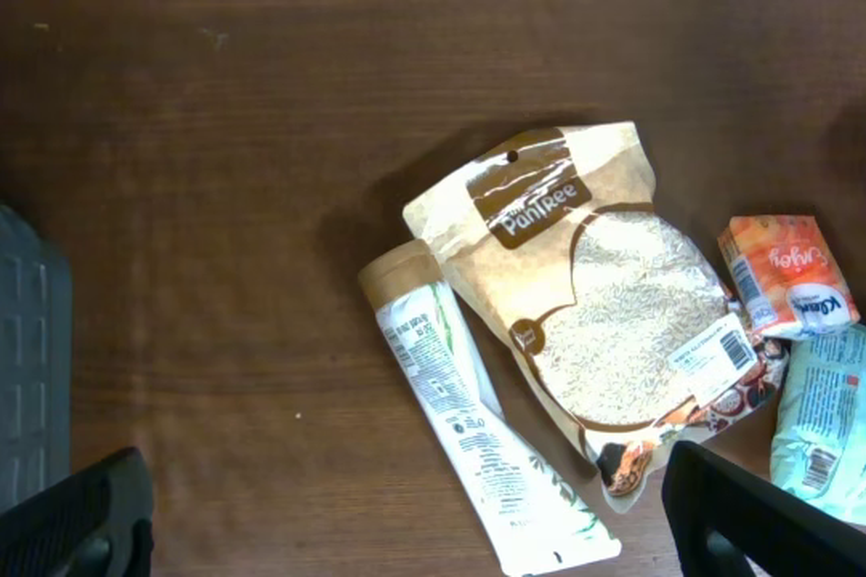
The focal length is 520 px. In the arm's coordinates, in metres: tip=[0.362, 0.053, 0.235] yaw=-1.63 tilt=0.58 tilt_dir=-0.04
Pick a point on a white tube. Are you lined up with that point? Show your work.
White tube: at (549, 536)
Spot straight below the gripper: (411, 392)
Offset right in the picture ≈ 0.081 m
Offset up in the picture ≈ -0.080 m
Picture right, in the arm's axes = (cos(yaw), sin(yaw)) = (cos(-1.63), sin(-1.63)) = (-0.059, -0.998)
Picture up, in the arm's axes = (-sin(yaw), cos(yaw)) = (0.998, -0.059)
Move = offset right × picture right + offset up × picture up = 0.081 × (-0.059, -0.998) + (-0.080) × (0.998, -0.059) = (-0.085, -0.076) m
Target = tip + move = (0.362, 0.053) + (-0.085, -0.076) = (0.277, -0.023) m
Distance to move = √((-0.085)² + (-0.076)²) = 0.114 m
Lined up (within 0.02 m)? 0.114 ≥ 0.02, so no
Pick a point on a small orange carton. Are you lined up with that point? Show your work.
Small orange carton: at (791, 287)
Spot straight below the gripper: (411, 392)
Offset right in the picture ≈ 0.226 m
Offset up in the picture ≈ 0.065 m
Picture right, in the arm's axes = (cos(yaw), sin(yaw)) = (cos(-1.63), sin(-1.63)) = (-0.059, -0.998)
Picture up, in the arm's axes = (-sin(yaw), cos(yaw)) = (0.998, -0.059)
Move = offset right × picture right + offset up × picture up = 0.226 × (-0.059, -0.998) + 0.065 × (0.998, -0.059) = (0.052, -0.229) m
Target = tip + move = (0.362, 0.053) + (0.052, -0.229) = (0.414, -0.176) m
Distance to move = √(0.052² + (-0.229)²) = 0.235 m
Lined up (within 0.02 m)? 0.235 ≥ 0.02, so no
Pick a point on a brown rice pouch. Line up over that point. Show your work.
Brown rice pouch: at (589, 282)
Spot straight below the gripper: (411, 392)
Offset right in the picture ≈ 0.111 m
Offset up in the picture ≈ 0.070 m
Picture right, in the arm's axes = (cos(yaw), sin(yaw)) = (cos(-1.63), sin(-1.63)) = (-0.059, -0.998)
Picture up, in the arm's axes = (-sin(yaw), cos(yaw)) = (0.998, -0.059)
Move = offset right × picture right + offset up × picture up = 0.111 × (-0.059, -0.998) + 0.070 × (0.998, -0.059) = (0.063, -0.115) m
Target = tip + move = (0.362, 0.053) + (0.063, -0.115) = (0.425, -0.062) m
Distance to move = √(0.063² + (-0.115)²) = 0.131 m
Already lined up (within 0.02 m)? 0.131 ≥ 0.02, so no
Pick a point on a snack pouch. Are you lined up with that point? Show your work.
Snack pouch: at (837, 441)
Spot straight below the gripper: (411, 392)
Offset right in the picture ≈ 0.253 m
Offset up in the picture ≈ -0.025 m
Picture right, in the arm's axes = (cos(yaw), sin(yaw)) = (cos(-1.63), sin(-1.63)) = (-0.059, -0.998)
Picture up, in the arm's axes = (-sin(yaw), cos(yaw)) = (0.998, -0.059)
Move = offset right × picture right + offset up × picture up = 0.253 × (-0.059, -0.998) + (-0.025) × (0.998, -0.059) = (-0.040, -0.251) m
Target = tip + move = (0.362, 0.053) + (-0.040, -0.251) = (0.322, -0.198) m
Distance to move = √((-0.040)² + (-0.251)²) = 0.254 m
Lined up (within 0.02 m)? 0.254 ≥ 0.02, so no
